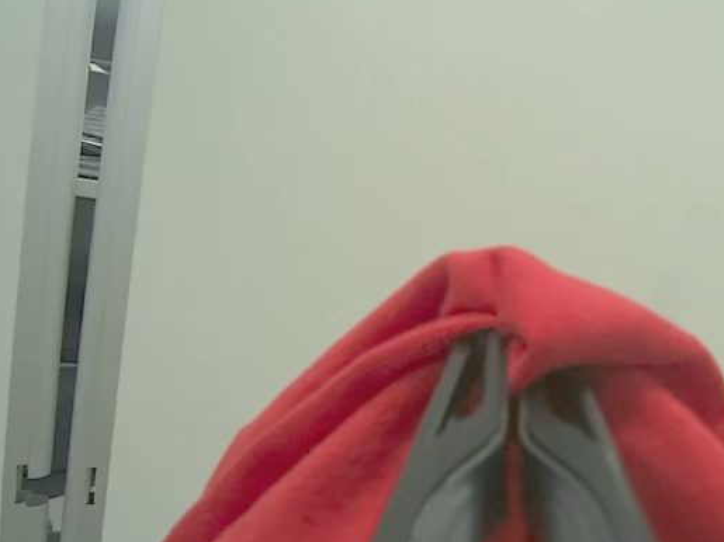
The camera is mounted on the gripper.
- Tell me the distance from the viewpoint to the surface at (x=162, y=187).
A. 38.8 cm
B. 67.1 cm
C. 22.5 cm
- B. 67.1 cm
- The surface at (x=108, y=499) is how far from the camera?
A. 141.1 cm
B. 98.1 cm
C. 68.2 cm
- C. 68.2 cm
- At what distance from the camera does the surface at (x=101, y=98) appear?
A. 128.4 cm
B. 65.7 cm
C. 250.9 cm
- B. 65.7 cm
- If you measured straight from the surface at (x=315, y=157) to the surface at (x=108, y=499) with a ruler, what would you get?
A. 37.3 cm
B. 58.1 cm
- A. 37.3 cm
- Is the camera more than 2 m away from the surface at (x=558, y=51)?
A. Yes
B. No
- B. No
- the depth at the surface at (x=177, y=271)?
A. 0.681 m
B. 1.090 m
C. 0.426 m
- A. 0.681 m
